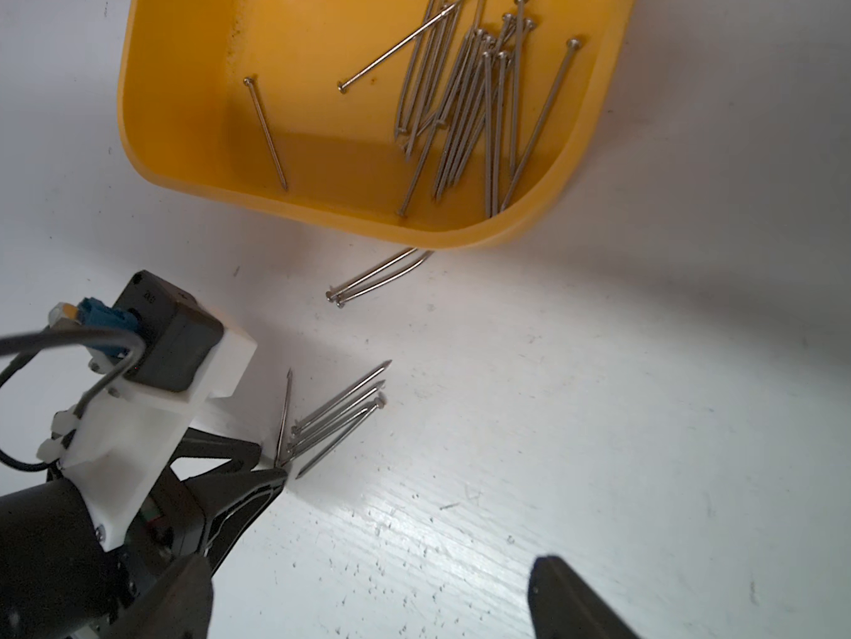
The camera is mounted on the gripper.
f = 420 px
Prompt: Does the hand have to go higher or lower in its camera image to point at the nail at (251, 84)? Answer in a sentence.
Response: In my own camera frame, to point at the nail at (251, 84) I have to go up.

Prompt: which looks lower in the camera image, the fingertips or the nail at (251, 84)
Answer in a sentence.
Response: The fingertips are lower in the camera image.

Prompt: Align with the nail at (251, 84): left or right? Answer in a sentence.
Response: In this image, the nail at (251, 84) sits on the gripper's left.

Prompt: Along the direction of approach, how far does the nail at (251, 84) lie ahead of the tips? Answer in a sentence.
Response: To be level with the nail at (251, 84), the gripper must still advance 24.3 centimeters.

